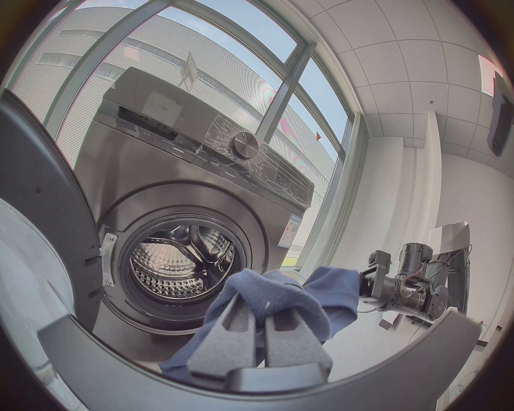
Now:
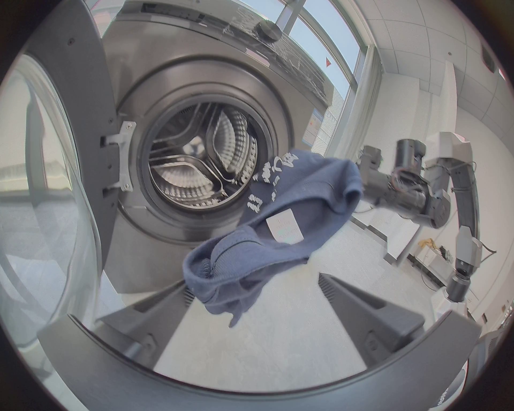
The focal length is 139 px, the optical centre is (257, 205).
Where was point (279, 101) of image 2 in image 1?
[254, 216]
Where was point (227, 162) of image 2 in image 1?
[210, 245]
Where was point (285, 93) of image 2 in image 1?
[260, 208]
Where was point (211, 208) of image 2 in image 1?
[188, 299]
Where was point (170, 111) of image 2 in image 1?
[146, 233]
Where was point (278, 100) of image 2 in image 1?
[253, 215]
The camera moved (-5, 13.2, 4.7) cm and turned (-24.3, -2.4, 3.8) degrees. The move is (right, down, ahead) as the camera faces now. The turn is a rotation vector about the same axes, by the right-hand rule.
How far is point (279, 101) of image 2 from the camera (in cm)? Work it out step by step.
Same point in image 1: (254, 216)
Lens distortion: too large to triangulate
Estimated depth ≈ 28.3 cm
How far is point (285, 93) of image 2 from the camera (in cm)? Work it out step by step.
Same point in image 1: (260, 208)
Lens distortion: too large to triangulate
Estimated depth ≈ 27.4 cm
